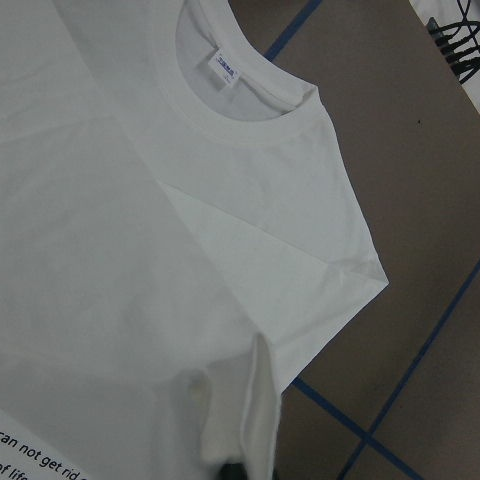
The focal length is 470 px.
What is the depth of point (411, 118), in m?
0.526
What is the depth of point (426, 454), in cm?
61.9
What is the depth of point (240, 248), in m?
0.450
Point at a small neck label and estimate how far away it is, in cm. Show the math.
Location: (219, 64)
Edges: (213, 56), (235, 80)
Size in the image = √((235 - 213)² + (80 - 56)²) = 33 px
True size ≈ 2.9 cm
Depth = focal length · true size / size in the image = 470 · 2.9 / 33 = 41.3 cm
